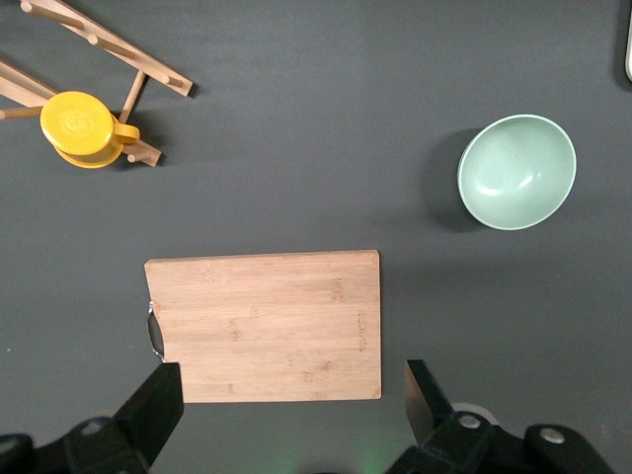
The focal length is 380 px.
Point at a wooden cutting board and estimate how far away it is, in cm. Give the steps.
Location: (260, 328)
Edge pixels: (162, 332), (379, 324)
Apparent span = √((379 - 162)² + (332 - 324)²) = 217 px
True span ≈ 32.4 cm
Depth = focal length · true span / apparent span = 380 · 32.4 / 217 = 56.7 cm
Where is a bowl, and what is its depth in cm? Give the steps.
Location: (518, 165)
Edge pixels: (478, 133), (555, 210)
Apparent span = √((555 - 478)² + (210 - 133)²) = 109 px
True span ≈ 12.9 cm
Depth = focal length · true span / apparent span = 380 · 12.9 / 109 = 45.0 cm
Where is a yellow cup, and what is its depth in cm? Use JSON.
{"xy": [89, 137], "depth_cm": 40.6}
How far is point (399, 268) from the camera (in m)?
0.542
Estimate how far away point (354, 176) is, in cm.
50.9
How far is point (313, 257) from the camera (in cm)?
52.9
